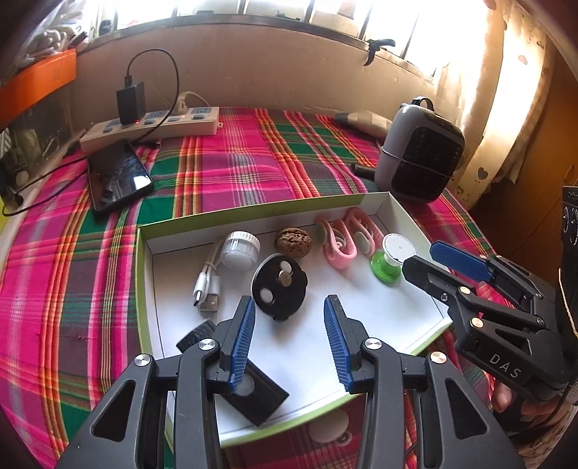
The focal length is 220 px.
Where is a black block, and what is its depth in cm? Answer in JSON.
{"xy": [253, 397], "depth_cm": 9.7}
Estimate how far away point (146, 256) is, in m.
0.141
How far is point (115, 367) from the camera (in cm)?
10.0
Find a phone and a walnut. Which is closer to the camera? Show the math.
Phone: at (119, 177), depth ~ 19.6 cm
Walnut: at (293, 242), depth ~ 16.8 cm
Depths: 16.8 < 19.6
Closer to the camera: walnut
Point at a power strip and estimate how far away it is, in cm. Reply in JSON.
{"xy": [152, 125], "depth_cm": 25.7}
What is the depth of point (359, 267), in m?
0.195
